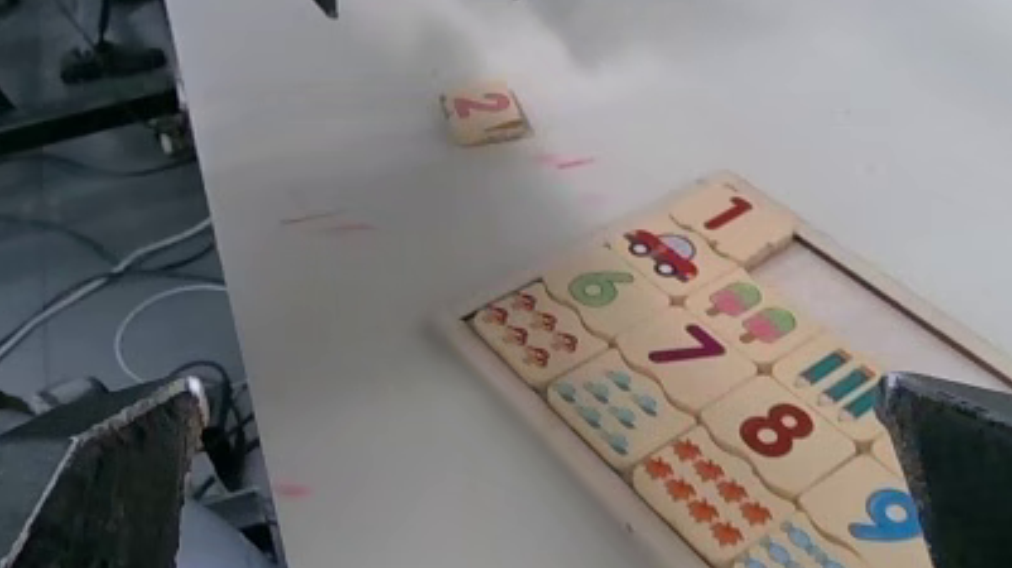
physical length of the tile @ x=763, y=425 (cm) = 3.4
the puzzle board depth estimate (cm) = 29.1
